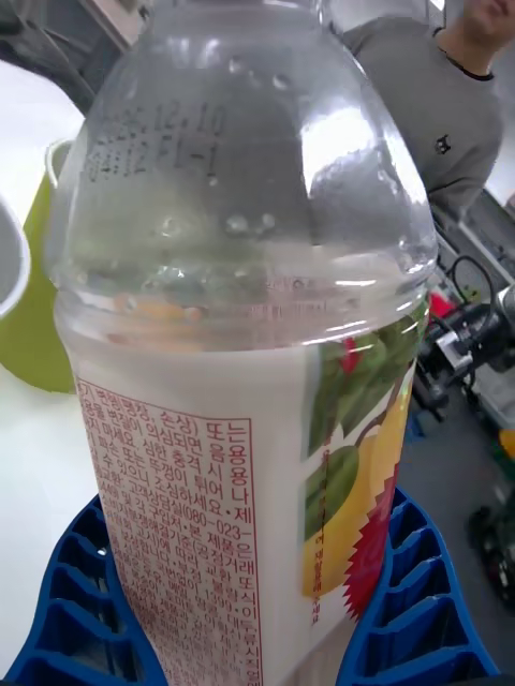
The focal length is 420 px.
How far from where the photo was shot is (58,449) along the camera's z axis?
455mm

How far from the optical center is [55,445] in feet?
1.495

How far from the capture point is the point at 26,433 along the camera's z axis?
443 millimetres

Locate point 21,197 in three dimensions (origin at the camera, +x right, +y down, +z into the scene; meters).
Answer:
(-0.359, -0.226, 0.641)

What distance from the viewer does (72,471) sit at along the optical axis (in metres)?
0.450

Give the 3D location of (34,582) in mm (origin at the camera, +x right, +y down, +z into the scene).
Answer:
(-192, 206, 363)

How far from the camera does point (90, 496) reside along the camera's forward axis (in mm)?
444

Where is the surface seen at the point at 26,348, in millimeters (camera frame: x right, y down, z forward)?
(-247, 4, 450)

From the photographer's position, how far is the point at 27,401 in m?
0.466

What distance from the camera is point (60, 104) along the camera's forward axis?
925 mm

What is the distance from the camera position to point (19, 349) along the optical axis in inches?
17.81

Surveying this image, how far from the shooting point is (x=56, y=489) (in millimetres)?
426
